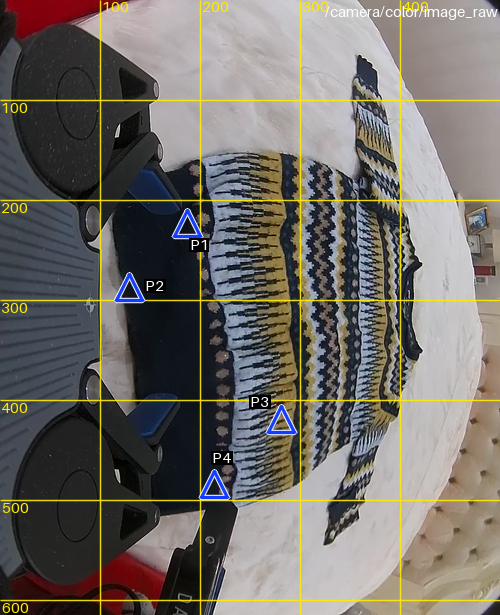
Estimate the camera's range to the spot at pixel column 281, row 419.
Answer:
about 11.0 in
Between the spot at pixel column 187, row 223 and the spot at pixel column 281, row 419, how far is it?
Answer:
about 8.3 in
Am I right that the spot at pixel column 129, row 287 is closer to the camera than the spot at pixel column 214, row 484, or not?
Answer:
yes
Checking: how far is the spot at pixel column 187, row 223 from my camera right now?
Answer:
about 8.5 in
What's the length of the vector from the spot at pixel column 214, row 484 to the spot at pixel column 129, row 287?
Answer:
about 7.7 in
